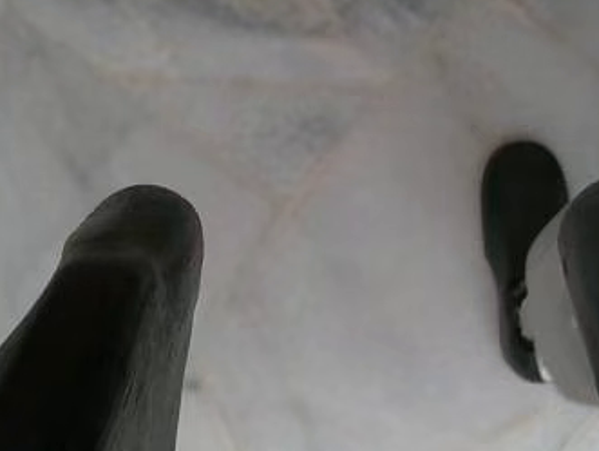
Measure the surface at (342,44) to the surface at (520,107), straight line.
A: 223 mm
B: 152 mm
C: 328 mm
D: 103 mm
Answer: B
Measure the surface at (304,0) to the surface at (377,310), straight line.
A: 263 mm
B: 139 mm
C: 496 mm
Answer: A
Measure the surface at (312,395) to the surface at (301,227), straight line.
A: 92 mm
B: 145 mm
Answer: B
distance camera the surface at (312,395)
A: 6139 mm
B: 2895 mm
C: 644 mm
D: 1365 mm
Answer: C
